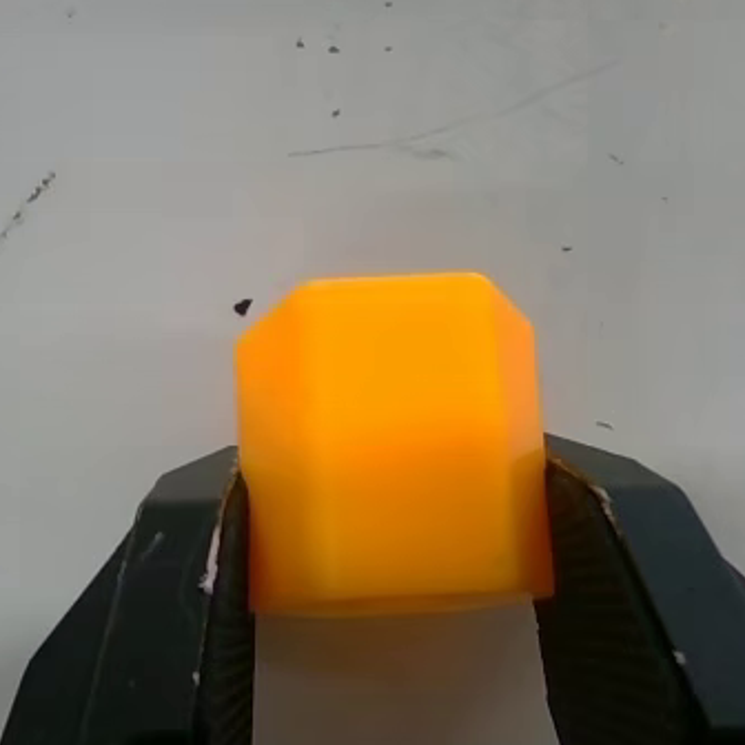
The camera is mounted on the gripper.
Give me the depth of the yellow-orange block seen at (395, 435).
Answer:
8.1 cm
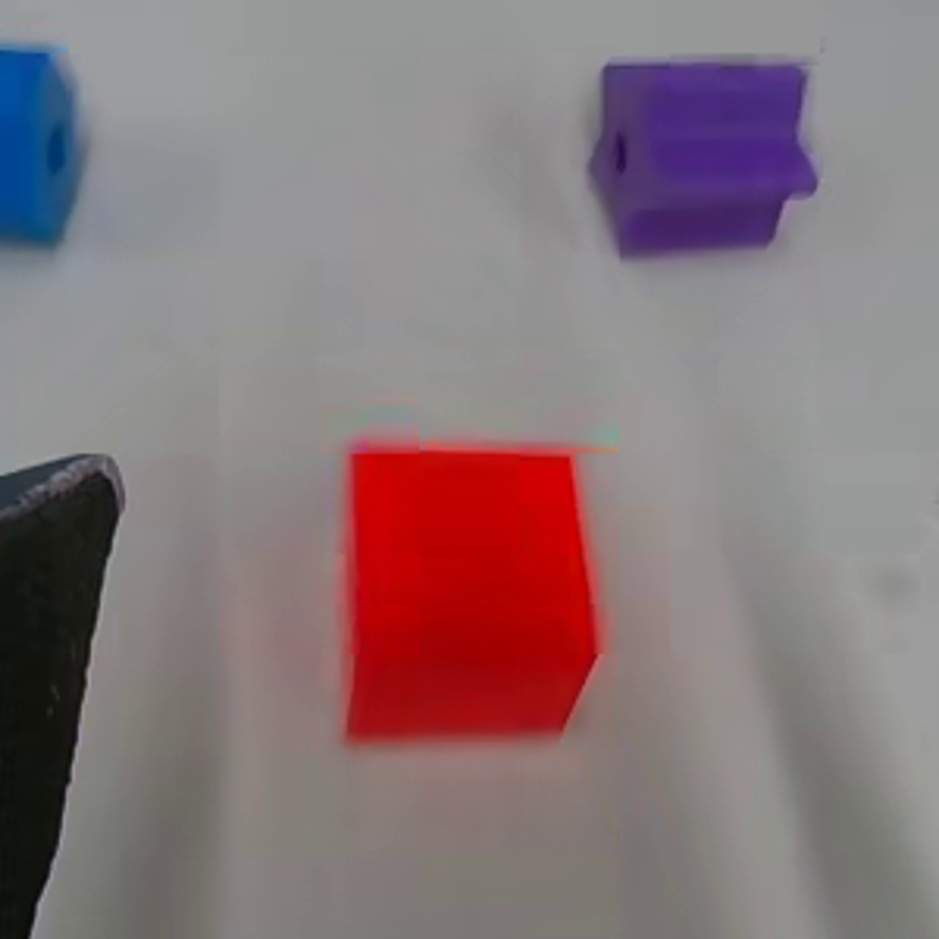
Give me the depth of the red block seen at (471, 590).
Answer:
15.2 cm
